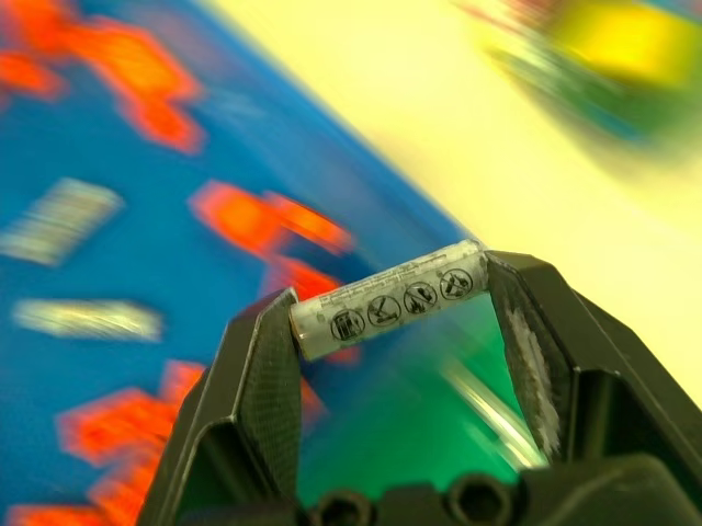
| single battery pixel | [389, 298] |
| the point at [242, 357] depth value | 3 inches |
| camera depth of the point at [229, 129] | 9 inches |
